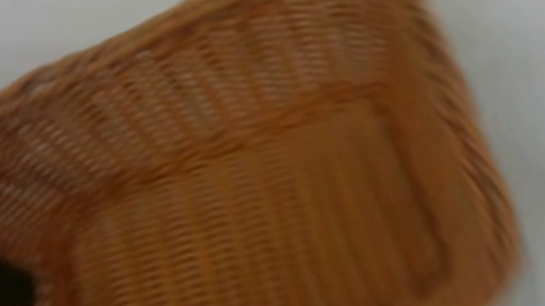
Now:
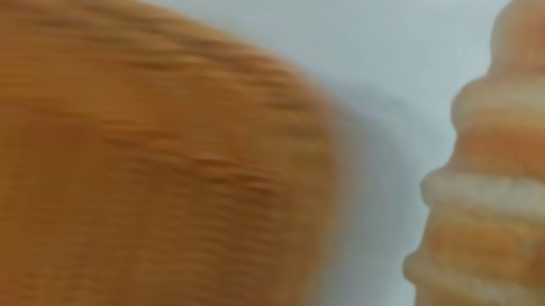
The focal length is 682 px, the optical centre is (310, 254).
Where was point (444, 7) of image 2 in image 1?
out of view
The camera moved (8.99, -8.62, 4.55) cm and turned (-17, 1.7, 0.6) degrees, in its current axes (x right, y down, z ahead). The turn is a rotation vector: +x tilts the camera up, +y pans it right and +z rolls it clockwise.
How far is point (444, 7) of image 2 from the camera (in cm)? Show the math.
Same point in image 1: out of view, so can't triangulate
Depth by eye ≈ 27.8 cm
